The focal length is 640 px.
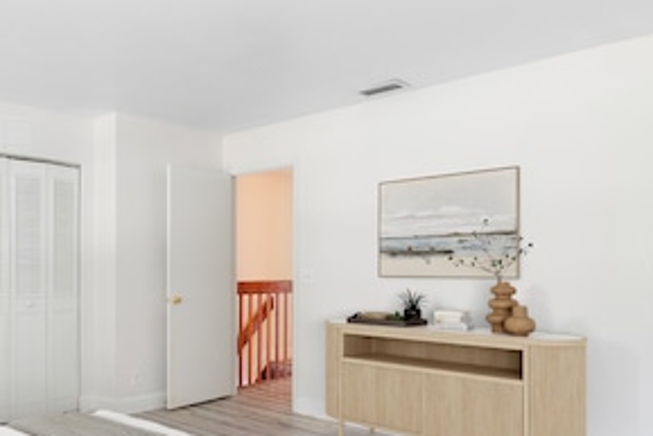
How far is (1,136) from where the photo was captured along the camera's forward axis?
4.48m

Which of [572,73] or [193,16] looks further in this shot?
[572,73]

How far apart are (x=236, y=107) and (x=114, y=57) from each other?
1355 mm

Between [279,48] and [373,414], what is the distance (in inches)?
93.4

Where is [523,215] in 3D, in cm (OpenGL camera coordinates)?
(117, 0, -420)

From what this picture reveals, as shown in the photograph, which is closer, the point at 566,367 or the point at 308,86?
the point at 566,367

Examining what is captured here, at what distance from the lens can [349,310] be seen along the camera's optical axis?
4.91 m

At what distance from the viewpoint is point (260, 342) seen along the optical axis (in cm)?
682

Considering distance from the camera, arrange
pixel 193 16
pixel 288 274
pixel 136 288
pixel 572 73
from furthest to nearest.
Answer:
pixel 288 274
pixel 136 288
pixel 572 73
pixel 193 16

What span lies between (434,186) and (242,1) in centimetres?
202

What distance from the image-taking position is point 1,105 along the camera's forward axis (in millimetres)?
4498

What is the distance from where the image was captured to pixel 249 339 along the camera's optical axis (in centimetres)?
671

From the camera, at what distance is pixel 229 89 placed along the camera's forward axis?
4.46 m

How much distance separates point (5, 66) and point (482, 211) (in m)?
3.16

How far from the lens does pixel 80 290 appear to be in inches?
195

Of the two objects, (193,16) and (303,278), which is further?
(303,278)

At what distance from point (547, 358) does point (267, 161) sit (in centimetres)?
284

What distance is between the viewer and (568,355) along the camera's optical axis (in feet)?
11.9

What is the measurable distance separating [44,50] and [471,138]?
2738 mm

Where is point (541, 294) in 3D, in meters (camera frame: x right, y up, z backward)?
(1.26, -0.48, -4.09)

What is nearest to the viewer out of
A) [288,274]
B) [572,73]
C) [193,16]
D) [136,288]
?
[193,16]

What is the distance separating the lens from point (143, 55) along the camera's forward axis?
3.70m

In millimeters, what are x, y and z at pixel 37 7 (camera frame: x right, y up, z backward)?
(-1415, 1018, -2989)
